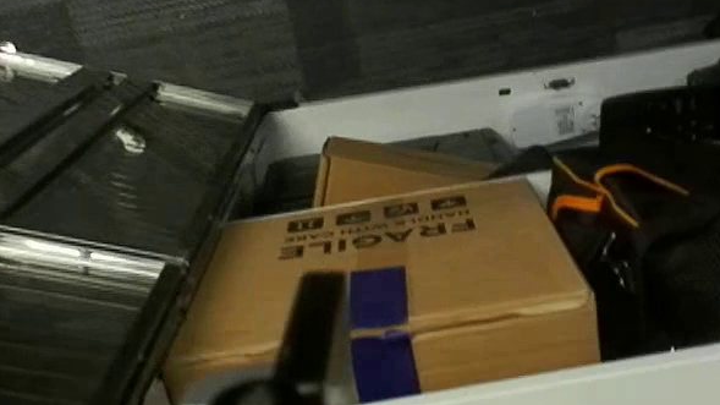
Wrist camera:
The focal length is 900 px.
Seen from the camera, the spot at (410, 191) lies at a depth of 110 cm.
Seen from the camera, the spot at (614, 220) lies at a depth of 85 cm.
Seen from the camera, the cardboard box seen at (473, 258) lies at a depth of 82 cm.
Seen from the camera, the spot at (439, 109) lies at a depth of 143 cm.
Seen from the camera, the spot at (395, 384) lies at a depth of 72 cm.
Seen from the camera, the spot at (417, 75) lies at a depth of 167 cm.
